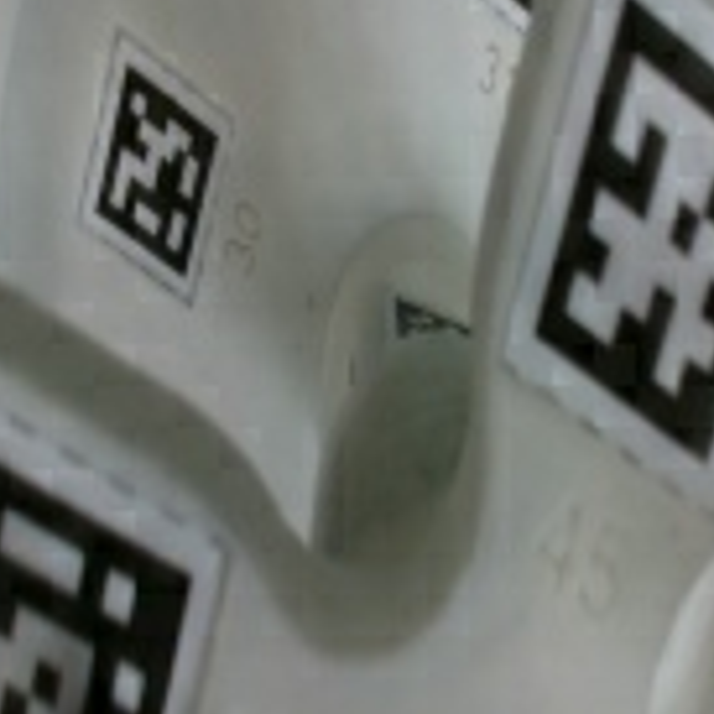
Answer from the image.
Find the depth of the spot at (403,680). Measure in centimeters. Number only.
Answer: 8.7
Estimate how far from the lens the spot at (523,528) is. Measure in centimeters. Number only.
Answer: 8.4
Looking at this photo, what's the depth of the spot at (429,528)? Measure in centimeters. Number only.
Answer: 9.4
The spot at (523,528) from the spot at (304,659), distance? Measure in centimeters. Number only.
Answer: 2.4
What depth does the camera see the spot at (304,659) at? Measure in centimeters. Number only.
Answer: 8.7
